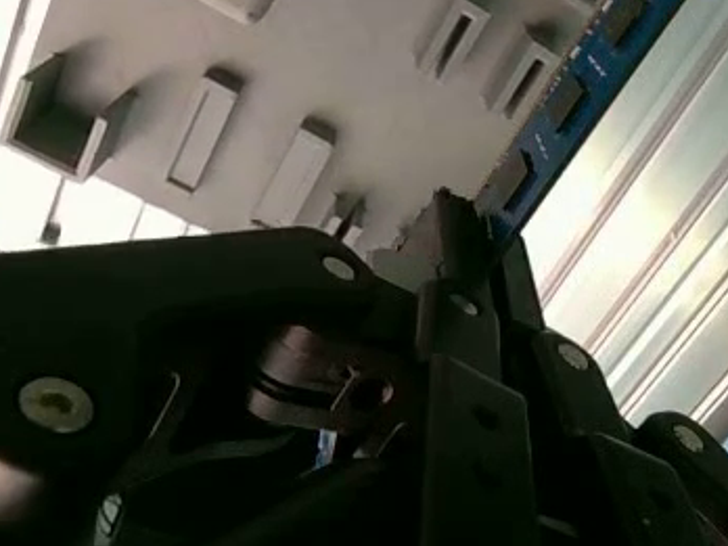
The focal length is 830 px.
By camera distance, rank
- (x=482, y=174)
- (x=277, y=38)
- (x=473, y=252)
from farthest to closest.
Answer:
(x=482, y=174)
(x=277, y=38)
(x=473, y=252)

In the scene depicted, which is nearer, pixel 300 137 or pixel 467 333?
pixel 467 333

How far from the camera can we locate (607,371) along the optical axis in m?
0.444

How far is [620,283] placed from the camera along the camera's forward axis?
0.420 m

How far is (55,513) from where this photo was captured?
72mm

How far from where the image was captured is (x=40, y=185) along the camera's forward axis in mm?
413

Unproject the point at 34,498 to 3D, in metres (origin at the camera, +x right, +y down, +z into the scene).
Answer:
(-0.028, 0.019, 0.071)

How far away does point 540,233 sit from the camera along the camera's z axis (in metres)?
0.410

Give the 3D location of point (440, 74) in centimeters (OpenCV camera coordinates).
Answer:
(3.2, -8.3, 35.1)

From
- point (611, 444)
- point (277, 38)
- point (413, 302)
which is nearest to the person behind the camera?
point (611, 444)

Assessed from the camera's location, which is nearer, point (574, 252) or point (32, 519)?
point (32, 519)

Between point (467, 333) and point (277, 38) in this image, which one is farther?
point (277, 38)

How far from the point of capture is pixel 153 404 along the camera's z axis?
97 millimetres

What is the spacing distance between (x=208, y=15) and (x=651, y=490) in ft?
1.041

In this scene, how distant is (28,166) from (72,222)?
0.034 m

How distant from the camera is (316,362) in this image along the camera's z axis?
0.111 meters

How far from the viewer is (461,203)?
164 millimetres

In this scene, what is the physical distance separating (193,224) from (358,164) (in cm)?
8.7

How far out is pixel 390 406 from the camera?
110mm

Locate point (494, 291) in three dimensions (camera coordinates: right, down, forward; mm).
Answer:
(23, 3, 144)

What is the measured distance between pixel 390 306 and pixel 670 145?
1.001 feet

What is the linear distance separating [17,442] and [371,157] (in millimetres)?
328

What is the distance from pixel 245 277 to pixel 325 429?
0.024 meters
